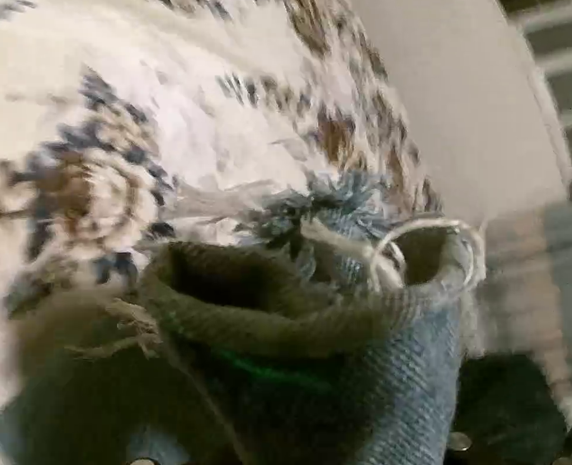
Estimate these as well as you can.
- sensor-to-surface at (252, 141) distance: 53.1 cm
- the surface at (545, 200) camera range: 118.3 cm
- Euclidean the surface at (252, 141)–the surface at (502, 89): 117.6 cm
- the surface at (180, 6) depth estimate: 48.6 cm
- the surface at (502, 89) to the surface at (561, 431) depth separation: 54.7 cm
